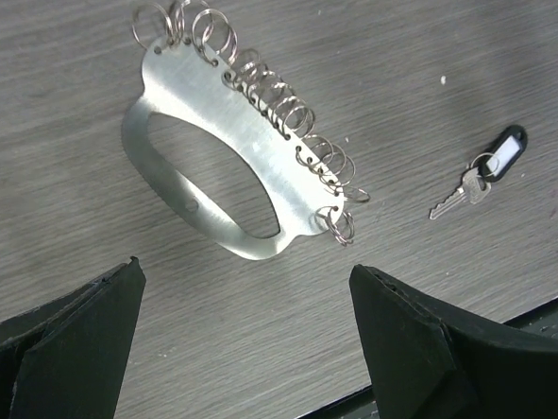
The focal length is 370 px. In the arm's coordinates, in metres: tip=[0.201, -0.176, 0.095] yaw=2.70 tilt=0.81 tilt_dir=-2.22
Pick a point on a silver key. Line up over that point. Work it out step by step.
Silver key: at (470, 191)
Where the gripper would land: (220, 247)
Offset right in the picture ~ 0.178 m
Offset up in the picture ~ 0.035 m
Picture right, in the arm's axes = (cos(yaw), sin(yaw)) = (cos(2.70), sin(2.70)) = (-0.904, 0.427)
Picture up, in the arm's axes = (-sin(yaw), cos(yaw)) = (-0.427, -0.904)
Move = offset right * picture right + offset up * picture up = 0.178 * (-0.904, 0.427) + 0.035 * (-0.427, -0.904) = (-0.176, 0.044) m
Target = tip + move = (0.201, -0.176) + (-0.176, 0.044) = (0.025, -0.132) m
Length of the move = sqrt((-0.176)**2 + 0.044**2) = 0.181 m
Already lined up (within 0.02 m)? 0.181 >= 0.02, so no
